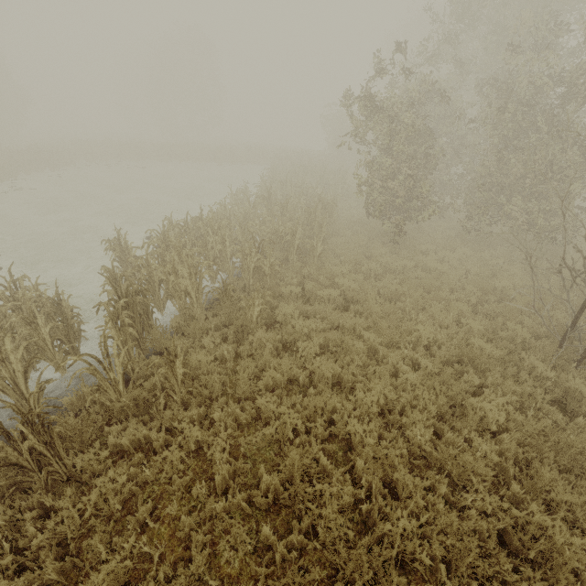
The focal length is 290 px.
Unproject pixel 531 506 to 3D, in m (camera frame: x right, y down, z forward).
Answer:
(2.99, 2.68, 3.67)

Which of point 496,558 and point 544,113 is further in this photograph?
point 544,113

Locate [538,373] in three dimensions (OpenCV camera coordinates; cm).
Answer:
(482, 157, 574)

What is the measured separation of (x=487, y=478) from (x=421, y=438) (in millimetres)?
968

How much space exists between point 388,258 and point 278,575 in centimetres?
868

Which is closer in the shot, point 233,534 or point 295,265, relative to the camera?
point 233,534

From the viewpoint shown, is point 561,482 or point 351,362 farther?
point 351,362

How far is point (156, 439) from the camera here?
4676 mm

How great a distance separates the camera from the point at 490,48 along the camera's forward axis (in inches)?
481

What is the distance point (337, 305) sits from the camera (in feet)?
27.6

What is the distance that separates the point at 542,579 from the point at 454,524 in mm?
1111

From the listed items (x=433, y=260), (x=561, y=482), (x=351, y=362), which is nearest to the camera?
(x=561, y=482)

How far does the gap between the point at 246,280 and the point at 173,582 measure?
6.69 meters

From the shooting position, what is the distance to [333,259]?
33.1 feet

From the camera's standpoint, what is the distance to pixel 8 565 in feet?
10.6

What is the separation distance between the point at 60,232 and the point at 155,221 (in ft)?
14.0

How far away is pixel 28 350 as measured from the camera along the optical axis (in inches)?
241

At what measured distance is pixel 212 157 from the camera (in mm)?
31781

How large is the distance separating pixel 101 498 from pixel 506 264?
1243cm

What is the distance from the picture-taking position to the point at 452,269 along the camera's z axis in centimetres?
990

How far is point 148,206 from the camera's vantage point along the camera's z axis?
18.5m

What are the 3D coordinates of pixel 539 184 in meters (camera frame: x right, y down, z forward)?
(8.44, -3.71, 10.02)

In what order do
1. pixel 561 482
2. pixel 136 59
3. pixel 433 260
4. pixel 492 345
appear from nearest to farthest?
pixel 561 482 → pixel 492 345 → pixel 433 260 → pixel 136 59
